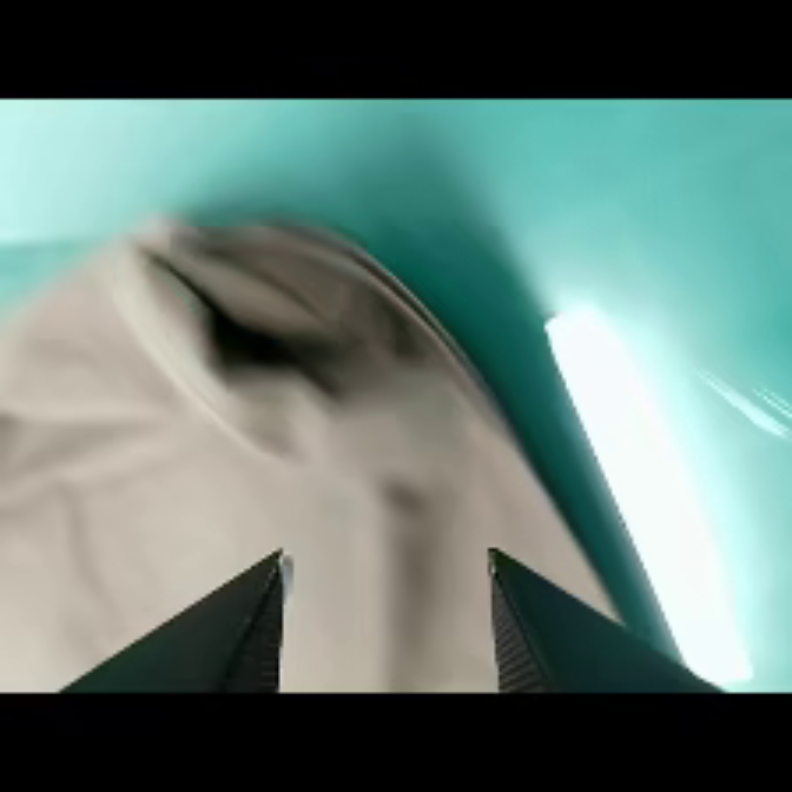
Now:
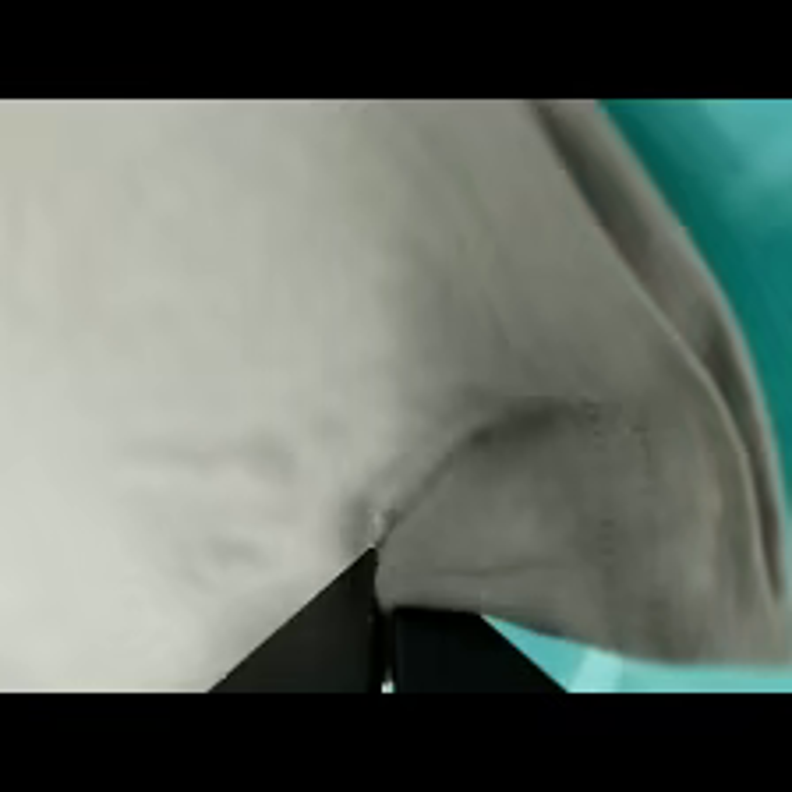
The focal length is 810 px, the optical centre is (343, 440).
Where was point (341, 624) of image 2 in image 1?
on the gripper
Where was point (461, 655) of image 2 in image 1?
on the gripper
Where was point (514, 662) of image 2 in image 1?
on the gripper
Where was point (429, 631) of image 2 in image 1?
on the gripper
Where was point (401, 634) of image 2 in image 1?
on the gripper
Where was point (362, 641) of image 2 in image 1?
on the gripper
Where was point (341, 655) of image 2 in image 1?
on the gripper
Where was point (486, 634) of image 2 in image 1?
on the gripper
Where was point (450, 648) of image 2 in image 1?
on the gripper
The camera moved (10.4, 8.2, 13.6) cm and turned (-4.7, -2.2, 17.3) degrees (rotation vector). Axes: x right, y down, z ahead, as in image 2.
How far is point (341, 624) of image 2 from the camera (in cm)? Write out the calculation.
In image 1: it moves with the camera, so can't triangulate
Estimated depth ≈ 15.1 cm
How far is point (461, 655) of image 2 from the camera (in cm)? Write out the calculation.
In image 1: it moves with the camera, so can't triangulate
Estimated depth ≈ 13.7 cm
